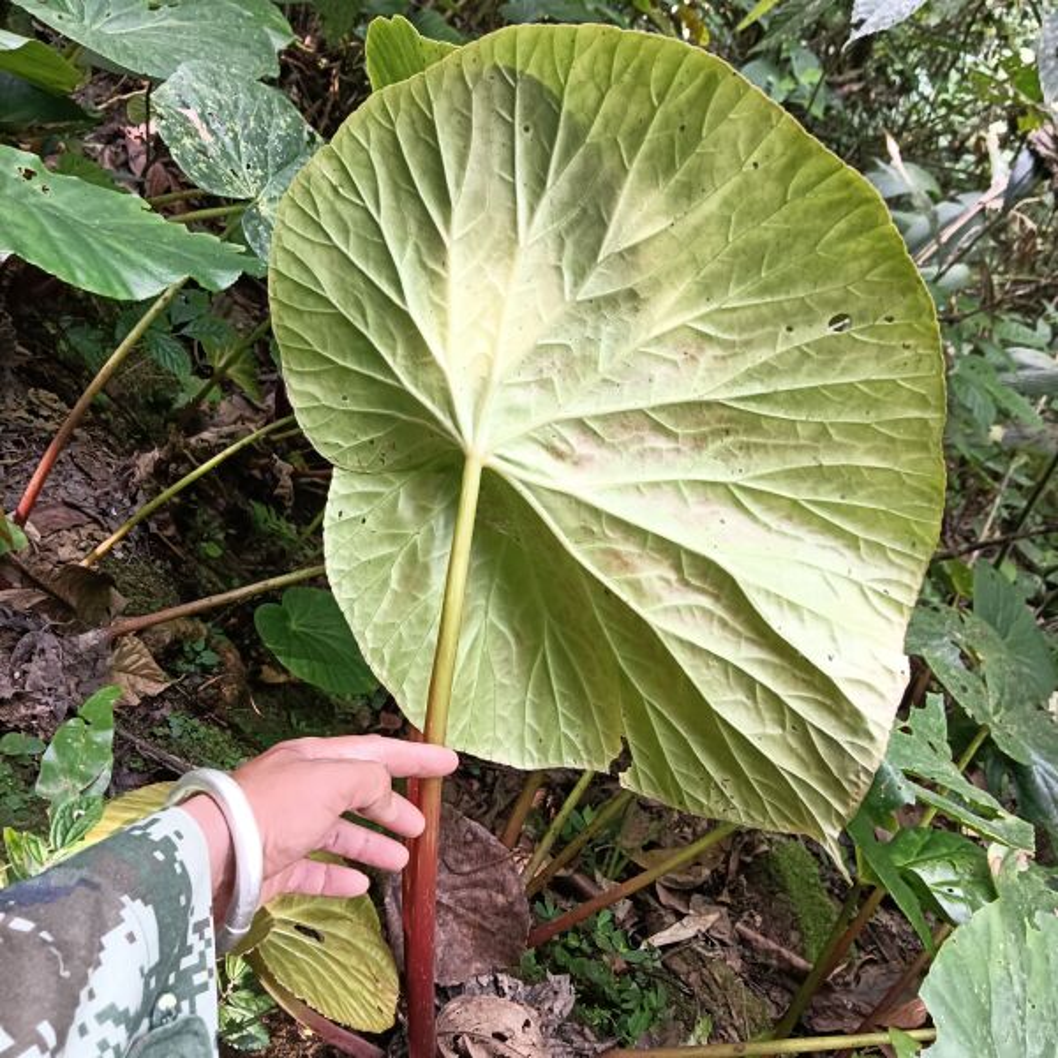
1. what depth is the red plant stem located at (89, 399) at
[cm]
I'd say 94.3 cm.
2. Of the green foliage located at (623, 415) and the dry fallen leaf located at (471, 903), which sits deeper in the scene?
The farther one is the dry fallen leaf.
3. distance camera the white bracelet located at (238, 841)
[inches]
About 22.1 in from the camera.
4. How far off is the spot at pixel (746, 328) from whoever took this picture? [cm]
Somewhere near 67.1 cm.
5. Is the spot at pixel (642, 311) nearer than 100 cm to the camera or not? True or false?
True.
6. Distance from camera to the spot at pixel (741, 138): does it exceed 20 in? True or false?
True.
